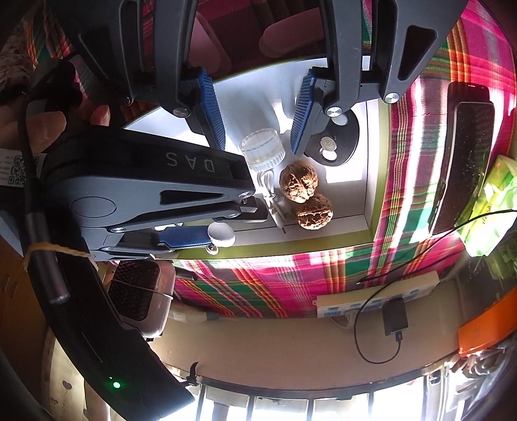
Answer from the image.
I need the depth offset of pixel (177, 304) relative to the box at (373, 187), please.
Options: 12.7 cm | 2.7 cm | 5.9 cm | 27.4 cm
27.4 cm
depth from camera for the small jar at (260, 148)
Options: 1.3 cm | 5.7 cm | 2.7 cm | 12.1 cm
12.1 cm
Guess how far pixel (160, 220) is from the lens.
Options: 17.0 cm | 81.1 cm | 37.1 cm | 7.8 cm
7.8 cm
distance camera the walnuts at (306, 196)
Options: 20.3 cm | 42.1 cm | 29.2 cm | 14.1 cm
14.1 cm
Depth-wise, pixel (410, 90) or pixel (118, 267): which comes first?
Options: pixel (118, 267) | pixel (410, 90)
pixel (410, 90)
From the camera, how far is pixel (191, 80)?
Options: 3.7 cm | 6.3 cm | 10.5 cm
6.3 cm
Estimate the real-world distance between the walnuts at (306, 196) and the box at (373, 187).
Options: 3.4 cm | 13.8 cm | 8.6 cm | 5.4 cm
5.4 cm
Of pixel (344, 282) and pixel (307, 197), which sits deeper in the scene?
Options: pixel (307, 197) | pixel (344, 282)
pixel (344, 282)
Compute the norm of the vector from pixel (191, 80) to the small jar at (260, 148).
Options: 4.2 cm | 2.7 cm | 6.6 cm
6.6 cm
